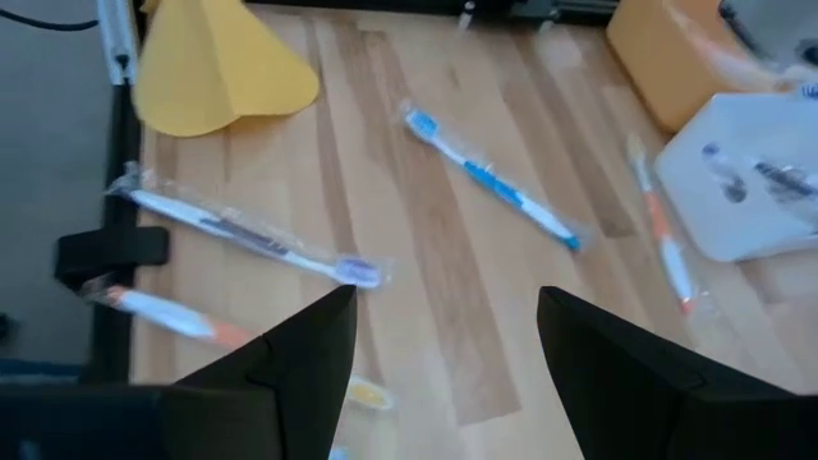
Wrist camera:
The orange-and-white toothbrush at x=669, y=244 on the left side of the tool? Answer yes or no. No
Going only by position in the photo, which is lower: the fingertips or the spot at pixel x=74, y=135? The fingertips
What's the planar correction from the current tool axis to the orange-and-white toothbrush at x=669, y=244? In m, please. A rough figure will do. 0.22 m to the right, 0.09 m down
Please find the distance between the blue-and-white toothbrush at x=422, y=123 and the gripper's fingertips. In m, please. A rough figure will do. About 0.27 m
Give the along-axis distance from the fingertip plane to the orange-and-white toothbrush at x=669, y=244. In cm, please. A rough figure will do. About 25 cm
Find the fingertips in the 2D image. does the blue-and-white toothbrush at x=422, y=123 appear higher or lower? Higher
